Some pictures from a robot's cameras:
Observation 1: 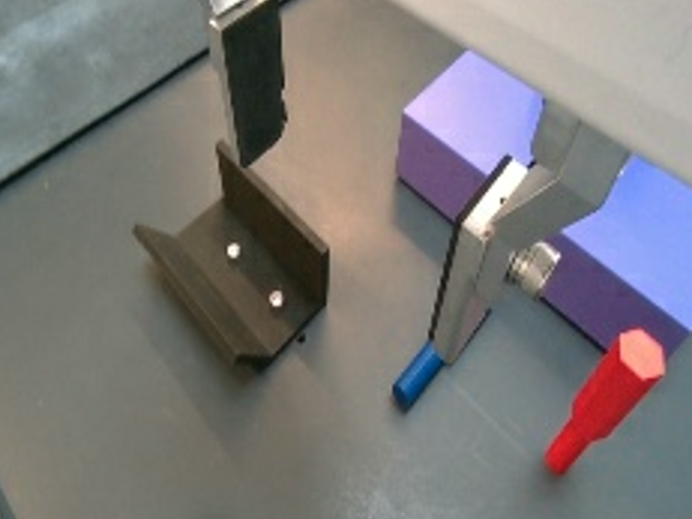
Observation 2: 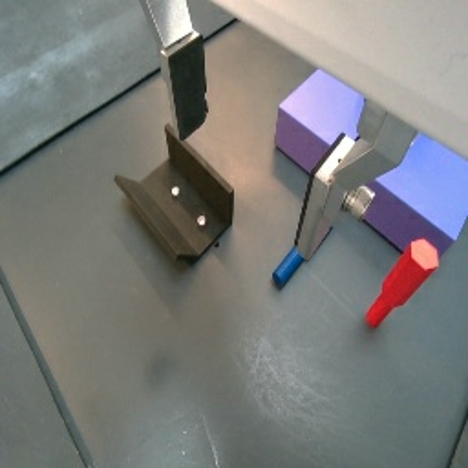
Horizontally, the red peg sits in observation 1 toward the right.
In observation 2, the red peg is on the right.
